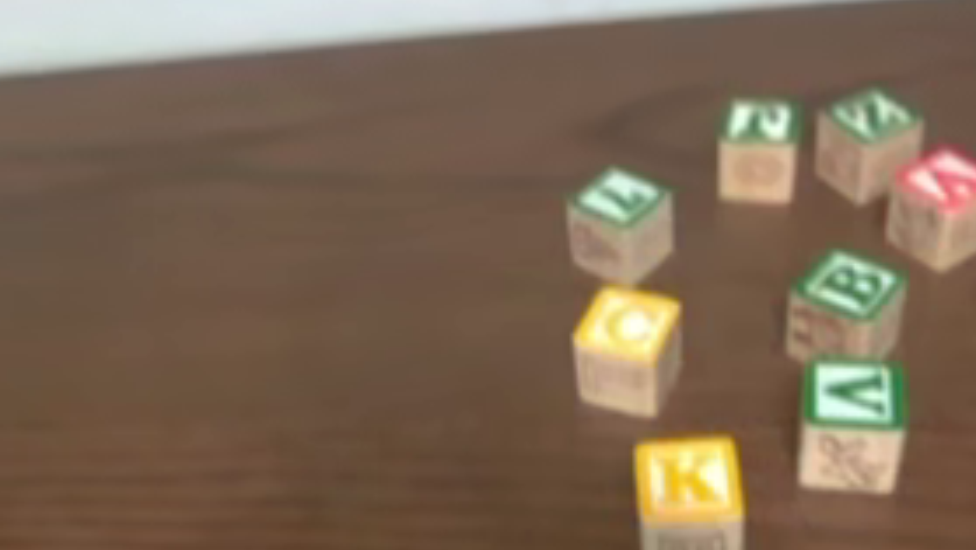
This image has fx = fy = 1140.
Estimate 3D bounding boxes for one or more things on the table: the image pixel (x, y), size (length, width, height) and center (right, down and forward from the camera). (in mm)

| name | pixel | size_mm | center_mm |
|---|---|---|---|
| wooden letter block | [851, 411] | [31, 30, 31] | [116, 49, 360] |
| wooden letter block | [627, 348] | [32, 31, 31] | [51, 29, 397] |

